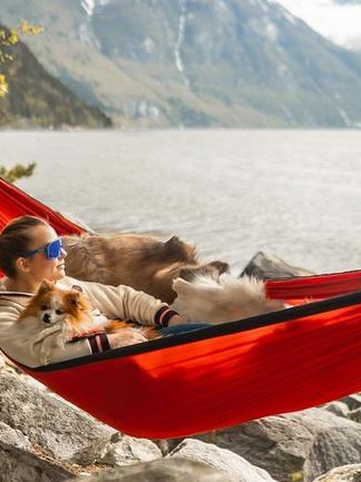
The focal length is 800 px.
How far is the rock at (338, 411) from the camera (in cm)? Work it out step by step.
Opposite edges: (320, 407), (354, 418)
Physical size ≈ 25.2 cm
Size in the image = sqrt((354 - 320)^2 + (418 - 407)^2) = 36 px
Depth = focal length * physical size / size in the image = 800 * 25.2 / 36 = 560.0 cm
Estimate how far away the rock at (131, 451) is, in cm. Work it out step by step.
Opposite edges: (107, 445), (161, 457)
Physical size ≈ 21.5 cm
Size in the image = sqrt((161 - 107)^2 + (457 - 445)^2) = 55 px
Depth = focal length * physical size / size in the image = 800 * 21.5 / 55 = 312.7 cm
